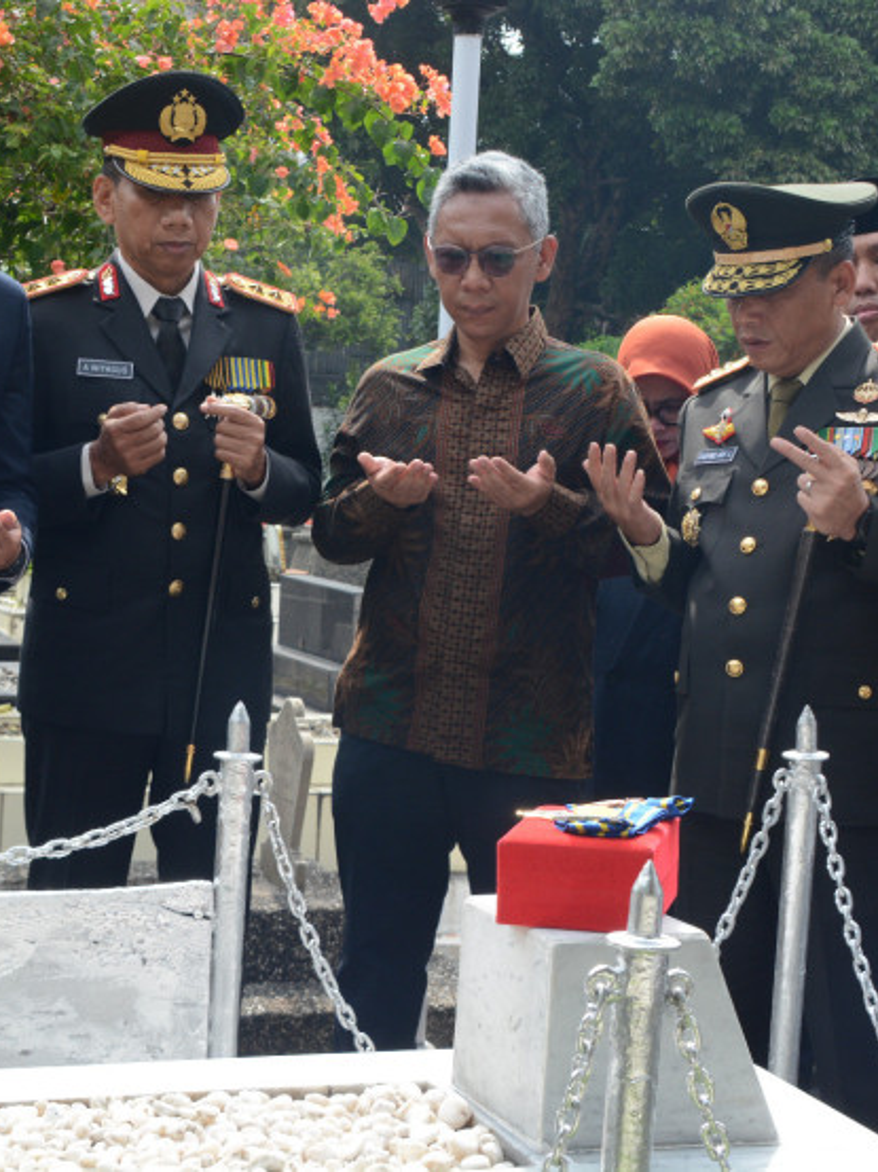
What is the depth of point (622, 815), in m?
3.43
